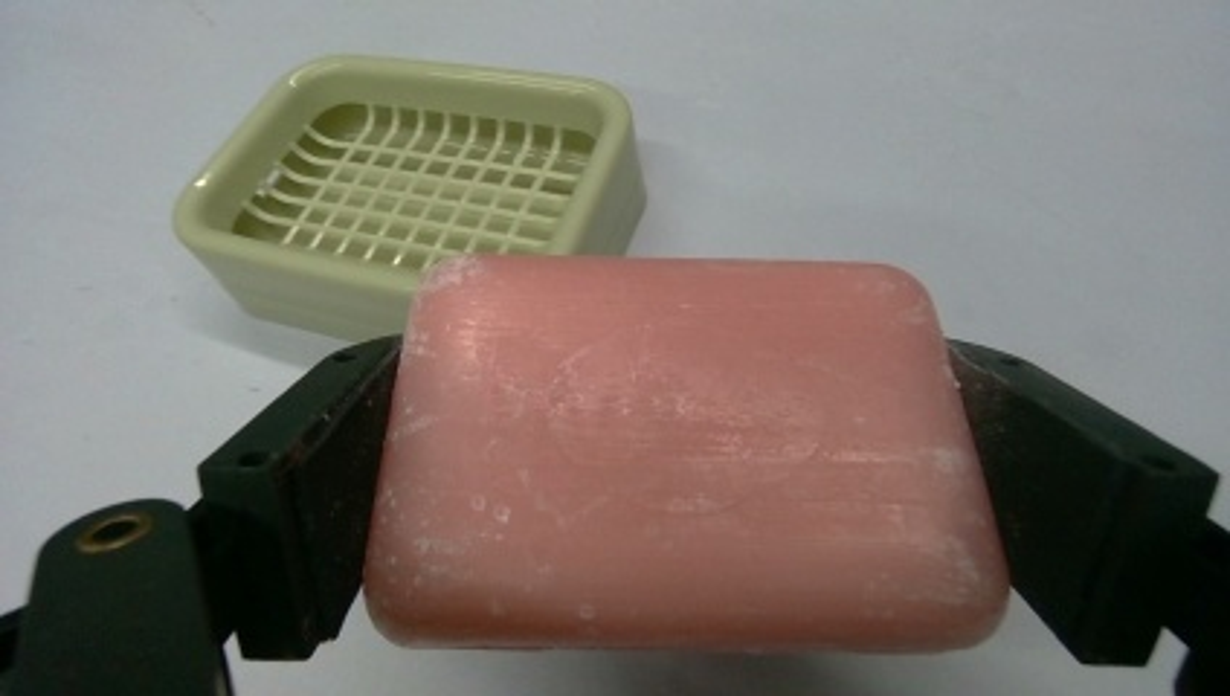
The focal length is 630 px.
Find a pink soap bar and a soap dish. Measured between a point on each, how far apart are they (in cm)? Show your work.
Pink soap bar: pixel (680, 474), depth: about 7.3 cm
Soap dish: pixel (398, 166), depth: about 19.8 cm
Offset across the image: about 10.4 cm
Depth offset = 19.8 - 7.3 = 12.5 cm
Total distance = sqrt(offset across the image^2 + depth offset^2) = sqrt(10.4^2 + 12.5^2) = 16.3 cm
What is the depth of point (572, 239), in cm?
15.3
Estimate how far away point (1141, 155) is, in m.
0.185
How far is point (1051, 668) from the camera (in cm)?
12.4
